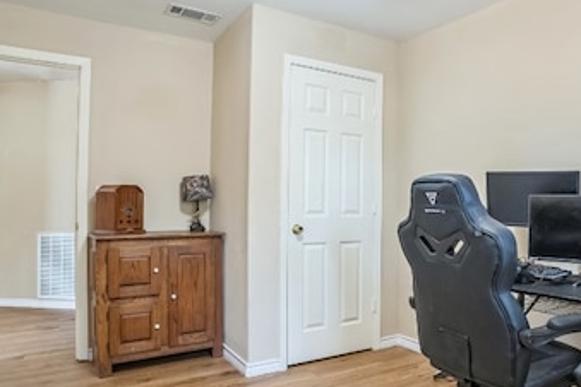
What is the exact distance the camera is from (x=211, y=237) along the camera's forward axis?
3595mm

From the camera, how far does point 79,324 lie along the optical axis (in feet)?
12.0

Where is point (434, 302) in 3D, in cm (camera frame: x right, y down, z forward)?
(60, 45, 182)

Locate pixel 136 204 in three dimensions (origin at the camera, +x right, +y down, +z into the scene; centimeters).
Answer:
(-109, 9, 364)

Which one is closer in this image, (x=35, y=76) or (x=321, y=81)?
(x=321, y=81)

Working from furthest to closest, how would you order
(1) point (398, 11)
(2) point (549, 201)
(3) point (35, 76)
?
(3) point (35, 76)
(1) point (398, 11)
(2) point (549, 201)

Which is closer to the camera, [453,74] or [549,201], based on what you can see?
[549,201]

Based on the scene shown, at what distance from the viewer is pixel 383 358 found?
3405mm

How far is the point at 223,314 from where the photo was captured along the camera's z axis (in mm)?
3622

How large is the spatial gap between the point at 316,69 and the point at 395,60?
2.58ft

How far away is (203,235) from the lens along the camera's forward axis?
357 centimetres

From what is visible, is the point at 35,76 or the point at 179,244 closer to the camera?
the point at 179,244

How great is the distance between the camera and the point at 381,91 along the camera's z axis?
373 centimetres

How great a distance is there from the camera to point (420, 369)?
314cm

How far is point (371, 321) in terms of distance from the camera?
3.62m

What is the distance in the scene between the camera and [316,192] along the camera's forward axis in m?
3.47

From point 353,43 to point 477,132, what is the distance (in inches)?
47.5

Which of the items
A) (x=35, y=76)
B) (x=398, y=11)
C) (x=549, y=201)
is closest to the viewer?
(x=549, y=201)

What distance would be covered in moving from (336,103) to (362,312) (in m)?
1.64

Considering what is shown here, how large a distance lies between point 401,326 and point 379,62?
2167 mm

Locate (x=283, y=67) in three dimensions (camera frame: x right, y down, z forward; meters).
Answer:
(-0.02, -0.87, 3.34)

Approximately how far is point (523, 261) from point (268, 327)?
5.76ft

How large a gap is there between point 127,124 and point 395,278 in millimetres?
2409
